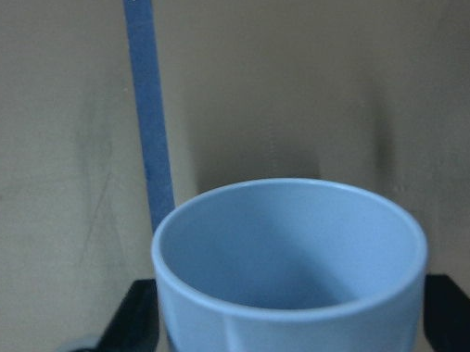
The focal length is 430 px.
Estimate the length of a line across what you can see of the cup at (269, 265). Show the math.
Actual size ≈ 8.7 cm
Opposite edges: (154, 265), (425, 265)
Size in the image = 425 − 154 = 271 px
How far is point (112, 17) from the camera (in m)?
0.156
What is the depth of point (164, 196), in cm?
16.8
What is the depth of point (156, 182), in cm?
16.7
